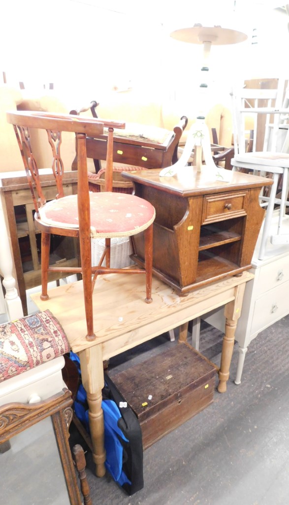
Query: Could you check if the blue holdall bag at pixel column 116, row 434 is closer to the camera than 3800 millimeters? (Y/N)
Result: Y
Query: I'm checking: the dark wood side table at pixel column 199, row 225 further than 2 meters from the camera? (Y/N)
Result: N
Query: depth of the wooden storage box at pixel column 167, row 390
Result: Approximately 174.0 centimeters
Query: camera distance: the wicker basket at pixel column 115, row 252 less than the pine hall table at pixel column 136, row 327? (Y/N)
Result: N
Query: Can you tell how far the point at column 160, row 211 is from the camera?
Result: Approximately 160.0 centimeters
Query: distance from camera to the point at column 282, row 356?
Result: Approximately 230.7 centimeters
